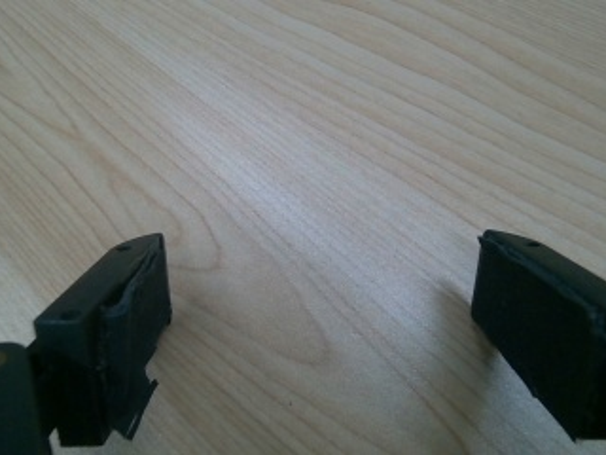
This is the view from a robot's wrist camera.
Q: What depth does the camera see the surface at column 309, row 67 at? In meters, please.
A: Depth: 0.148 meters.
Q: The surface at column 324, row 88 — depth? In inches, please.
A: I'd estimate 5.6 inches.
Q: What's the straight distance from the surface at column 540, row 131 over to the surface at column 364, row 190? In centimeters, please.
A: About 6.4 centimeters apart.
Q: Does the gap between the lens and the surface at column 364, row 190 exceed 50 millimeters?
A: Yep
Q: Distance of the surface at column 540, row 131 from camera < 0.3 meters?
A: Yep
